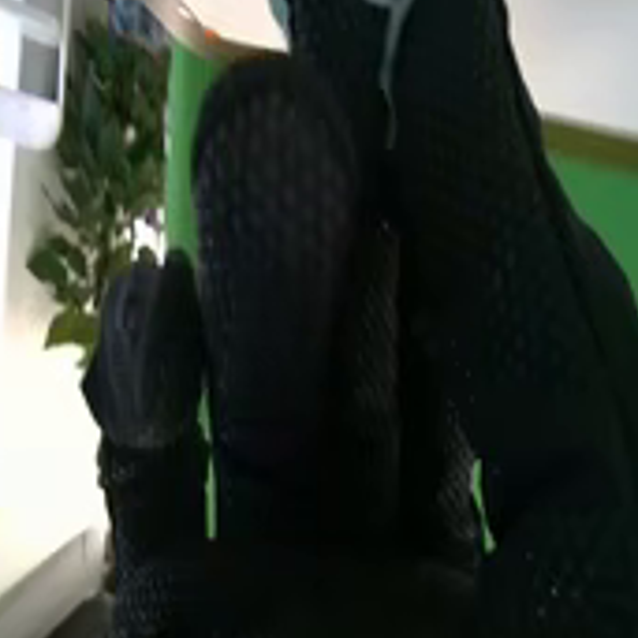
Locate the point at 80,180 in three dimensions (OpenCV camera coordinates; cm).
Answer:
(-139.8, -45.5, 239.0)

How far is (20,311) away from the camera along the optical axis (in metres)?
2.26

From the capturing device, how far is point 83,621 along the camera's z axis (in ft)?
9.65

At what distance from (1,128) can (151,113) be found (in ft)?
2.56

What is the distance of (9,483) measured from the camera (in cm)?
232.7

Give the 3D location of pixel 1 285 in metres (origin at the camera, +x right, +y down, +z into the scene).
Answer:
(-1.698, -0.101, 2.157)

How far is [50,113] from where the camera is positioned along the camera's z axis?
211.5 centimetres

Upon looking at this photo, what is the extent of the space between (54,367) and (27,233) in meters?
0.52

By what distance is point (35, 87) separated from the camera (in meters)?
2.18

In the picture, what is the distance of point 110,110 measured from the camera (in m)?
2.46

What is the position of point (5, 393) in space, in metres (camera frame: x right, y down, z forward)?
(-1.743, 0.233, 2.239)

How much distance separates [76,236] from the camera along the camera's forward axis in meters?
2.45

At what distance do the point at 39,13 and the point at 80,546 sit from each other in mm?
2028

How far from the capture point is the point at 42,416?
2494 mm

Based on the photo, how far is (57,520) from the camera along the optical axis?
271.6 cm
